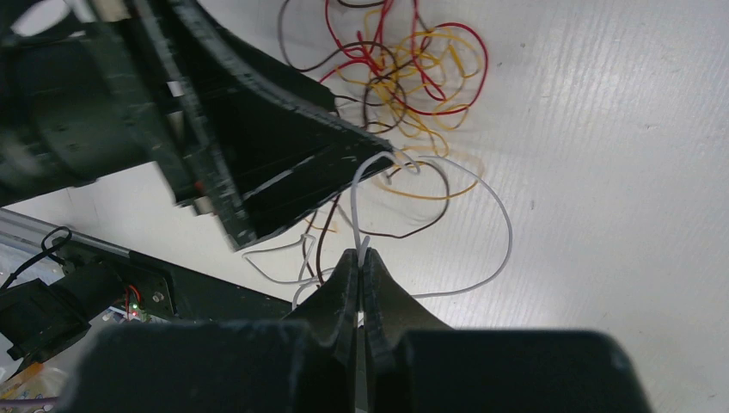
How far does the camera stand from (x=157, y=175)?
389 mm

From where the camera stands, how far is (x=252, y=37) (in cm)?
28.7

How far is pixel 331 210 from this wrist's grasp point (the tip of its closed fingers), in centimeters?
18.3

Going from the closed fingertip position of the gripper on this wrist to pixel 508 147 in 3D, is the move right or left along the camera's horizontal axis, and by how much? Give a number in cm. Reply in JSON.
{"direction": "right", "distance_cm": 10.3}

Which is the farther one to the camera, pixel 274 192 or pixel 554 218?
pixel 554 218

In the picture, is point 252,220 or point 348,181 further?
point 348,181

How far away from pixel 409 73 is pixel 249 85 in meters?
0.153

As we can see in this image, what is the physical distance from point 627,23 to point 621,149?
75 millimetres

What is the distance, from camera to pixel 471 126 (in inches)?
10.30

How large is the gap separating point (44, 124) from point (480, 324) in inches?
12.82

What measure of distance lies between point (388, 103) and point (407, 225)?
0.102 meters

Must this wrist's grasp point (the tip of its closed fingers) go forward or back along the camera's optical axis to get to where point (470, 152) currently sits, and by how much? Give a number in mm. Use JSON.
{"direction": "forward", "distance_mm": 120}

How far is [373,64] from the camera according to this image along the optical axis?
26.6cm

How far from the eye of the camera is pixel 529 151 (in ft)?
0.841

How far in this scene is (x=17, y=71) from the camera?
0.421 feet

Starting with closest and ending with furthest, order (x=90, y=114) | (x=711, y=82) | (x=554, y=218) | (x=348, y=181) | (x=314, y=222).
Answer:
1. (x=90, y=114)
2. (x=348, y=181)
3. (x=711, y=82)
4. (x=554, y=218)
5. (x=314, y=222)

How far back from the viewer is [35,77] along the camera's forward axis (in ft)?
0.424

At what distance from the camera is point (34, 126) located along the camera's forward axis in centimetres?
13.3

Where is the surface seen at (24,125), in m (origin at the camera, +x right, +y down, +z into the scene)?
(-0.122, -0.029, 0.132)

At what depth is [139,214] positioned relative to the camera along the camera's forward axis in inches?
16.79

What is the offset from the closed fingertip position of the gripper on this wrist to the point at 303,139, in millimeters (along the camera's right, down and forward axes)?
(-25, -46, 8)

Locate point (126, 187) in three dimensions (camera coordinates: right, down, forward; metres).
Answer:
(-0.268, -0.022, 0.414)

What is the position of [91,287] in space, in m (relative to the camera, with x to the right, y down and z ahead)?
(-0.337, 0.101, 0.452)

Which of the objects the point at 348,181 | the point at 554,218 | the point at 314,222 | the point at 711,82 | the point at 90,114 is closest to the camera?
the point at 90,114

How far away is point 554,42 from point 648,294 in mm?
196

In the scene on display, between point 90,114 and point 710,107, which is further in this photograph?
point 710,107

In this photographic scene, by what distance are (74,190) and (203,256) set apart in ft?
0.630
